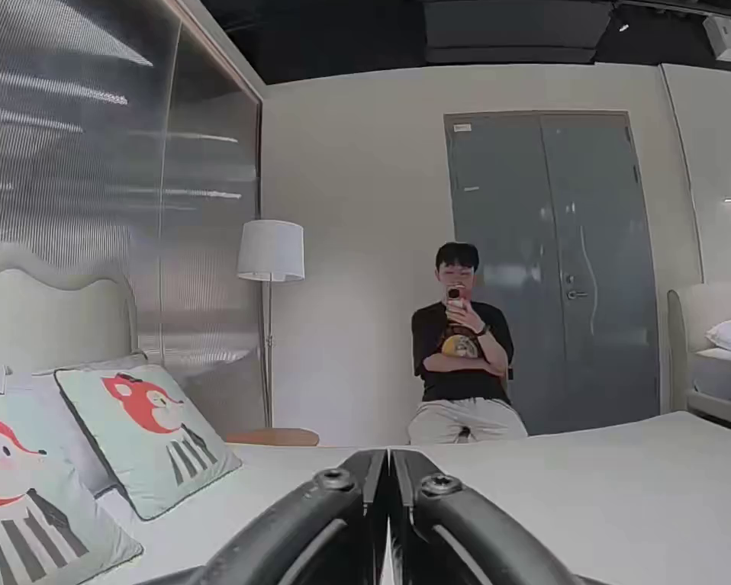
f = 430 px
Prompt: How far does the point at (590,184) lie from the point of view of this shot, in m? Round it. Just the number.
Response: 2.7

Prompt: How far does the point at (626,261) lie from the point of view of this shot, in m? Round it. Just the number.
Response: 2.7

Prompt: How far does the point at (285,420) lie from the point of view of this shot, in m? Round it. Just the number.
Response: 2.9

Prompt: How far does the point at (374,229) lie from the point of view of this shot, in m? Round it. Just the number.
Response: 2.9

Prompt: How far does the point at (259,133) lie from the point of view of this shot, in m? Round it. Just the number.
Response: 3.1

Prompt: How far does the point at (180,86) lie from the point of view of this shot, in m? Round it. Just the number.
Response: 2.0

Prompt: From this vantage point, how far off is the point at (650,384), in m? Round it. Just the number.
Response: 2.6

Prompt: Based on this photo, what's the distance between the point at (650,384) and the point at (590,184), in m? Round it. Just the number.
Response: 1.5

